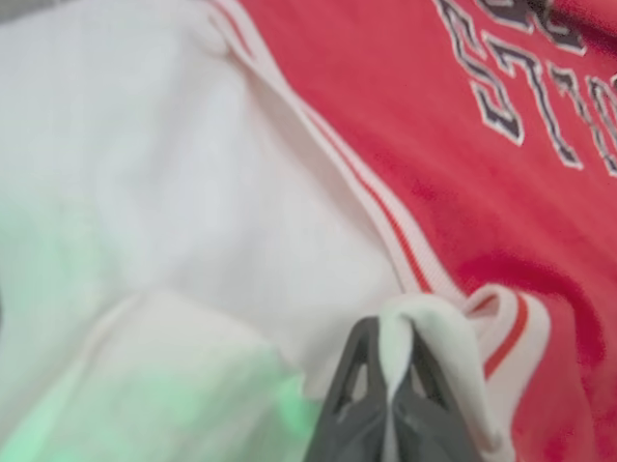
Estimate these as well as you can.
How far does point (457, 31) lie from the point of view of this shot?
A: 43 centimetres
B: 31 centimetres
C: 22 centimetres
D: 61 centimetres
C

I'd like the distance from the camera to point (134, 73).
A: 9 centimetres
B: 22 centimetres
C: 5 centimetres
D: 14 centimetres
D

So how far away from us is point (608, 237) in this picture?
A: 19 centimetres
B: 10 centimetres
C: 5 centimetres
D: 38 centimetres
A

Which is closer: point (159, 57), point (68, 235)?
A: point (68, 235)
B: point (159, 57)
A

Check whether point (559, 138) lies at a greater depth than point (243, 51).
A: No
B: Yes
B

